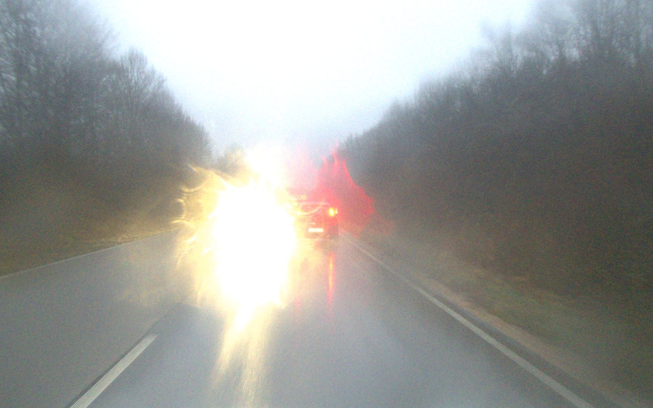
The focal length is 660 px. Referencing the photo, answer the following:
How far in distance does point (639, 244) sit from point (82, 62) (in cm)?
2584

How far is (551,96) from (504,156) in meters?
3.29

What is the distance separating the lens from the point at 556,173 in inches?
844

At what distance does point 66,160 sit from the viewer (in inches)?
1191

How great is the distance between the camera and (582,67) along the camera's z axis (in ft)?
76.5

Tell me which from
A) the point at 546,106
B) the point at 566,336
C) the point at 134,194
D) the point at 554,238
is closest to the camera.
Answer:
the point at 566,336

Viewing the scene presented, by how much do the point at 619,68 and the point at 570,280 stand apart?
28.2 feet

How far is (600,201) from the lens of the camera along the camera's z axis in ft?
56.1

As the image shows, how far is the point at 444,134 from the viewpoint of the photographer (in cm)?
3641

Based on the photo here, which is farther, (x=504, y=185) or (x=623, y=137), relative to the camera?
(x=504, y=185)

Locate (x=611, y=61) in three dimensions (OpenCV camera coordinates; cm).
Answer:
(895, -427, 2112)

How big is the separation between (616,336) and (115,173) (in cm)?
3504

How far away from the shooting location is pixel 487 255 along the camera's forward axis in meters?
24.1

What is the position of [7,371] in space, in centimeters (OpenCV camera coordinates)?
(-285, 143, 588)

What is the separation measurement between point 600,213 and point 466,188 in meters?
16.6

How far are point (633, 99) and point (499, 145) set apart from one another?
23.7 feet

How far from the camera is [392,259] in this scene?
730 inches

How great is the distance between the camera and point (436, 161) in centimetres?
3520

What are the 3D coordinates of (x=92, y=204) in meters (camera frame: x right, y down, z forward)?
(-12.21, 0.04, 34.28)

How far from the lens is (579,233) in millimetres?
19234

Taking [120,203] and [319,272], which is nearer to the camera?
[319,272]

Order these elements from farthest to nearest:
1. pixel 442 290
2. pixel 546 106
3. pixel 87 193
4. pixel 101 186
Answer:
pixel 101 186 > pixel 87 193 > pixel 546 106 > pixel 442 290

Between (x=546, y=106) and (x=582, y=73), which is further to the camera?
(x=546, y=106)
